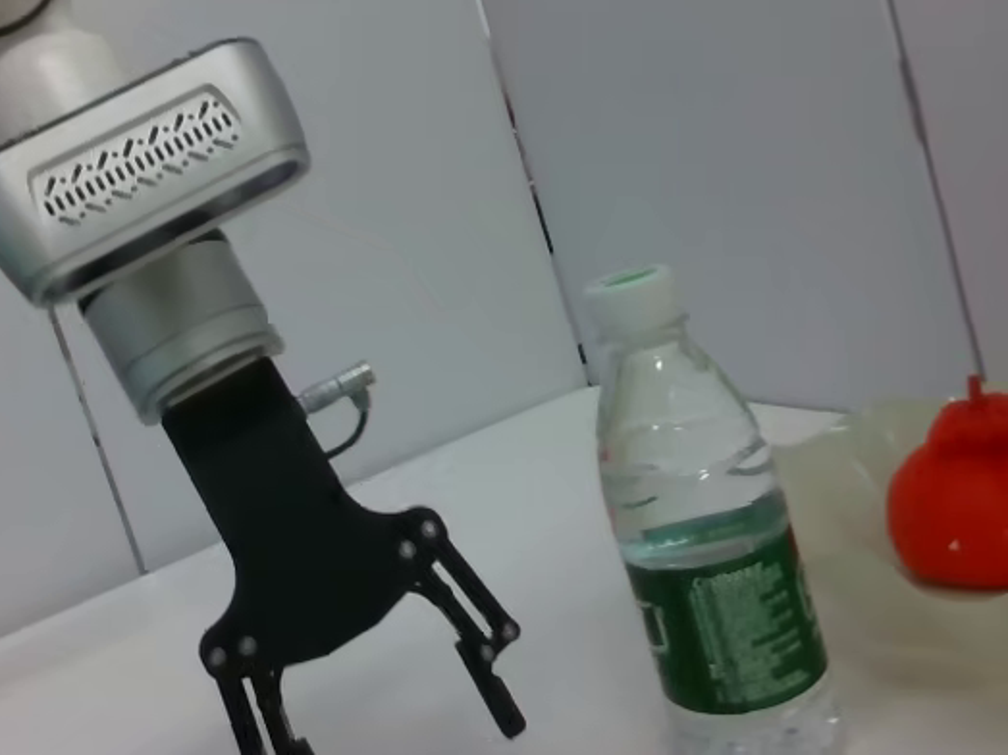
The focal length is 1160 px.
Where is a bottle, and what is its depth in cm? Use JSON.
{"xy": [708, 599], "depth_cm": 39.7}
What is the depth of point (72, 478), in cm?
85.6
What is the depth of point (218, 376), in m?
0.394
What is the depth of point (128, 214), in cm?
36.0
